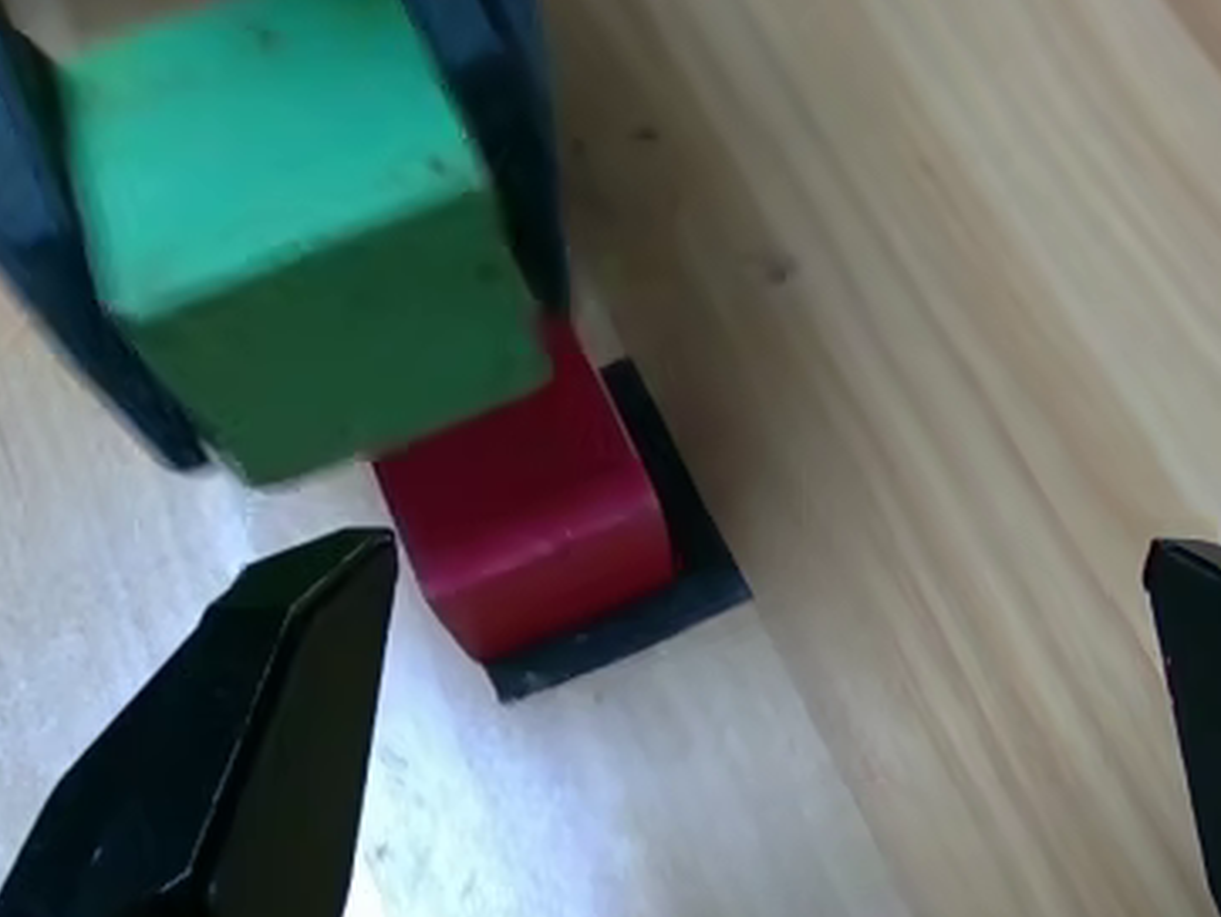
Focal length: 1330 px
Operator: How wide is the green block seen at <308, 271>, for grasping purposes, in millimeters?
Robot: Approximately 44 mm.
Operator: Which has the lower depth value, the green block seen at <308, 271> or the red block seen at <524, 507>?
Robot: The green block.
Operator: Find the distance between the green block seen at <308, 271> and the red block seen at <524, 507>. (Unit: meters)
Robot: Approximately 0.07 m.
